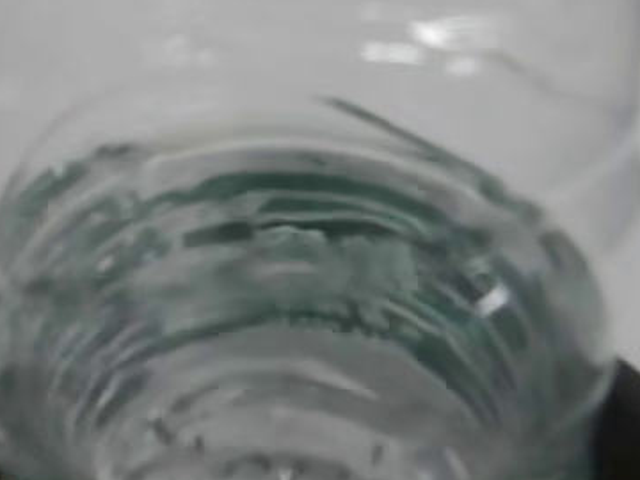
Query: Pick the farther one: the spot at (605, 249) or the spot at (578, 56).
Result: the spot at (578, 56)
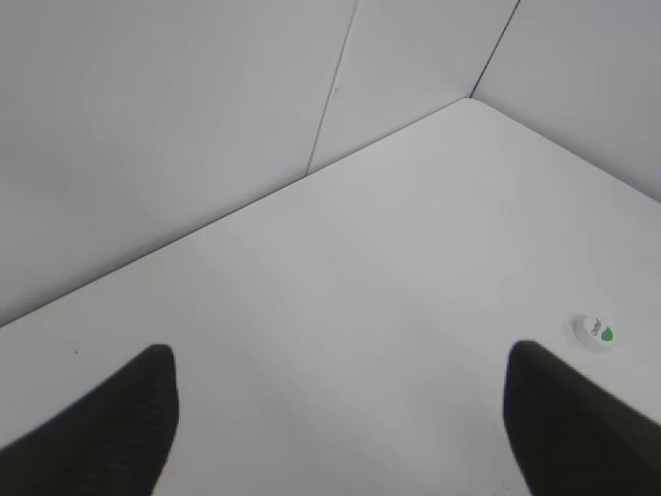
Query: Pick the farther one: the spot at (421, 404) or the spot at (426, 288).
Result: the spot at (426, 288)
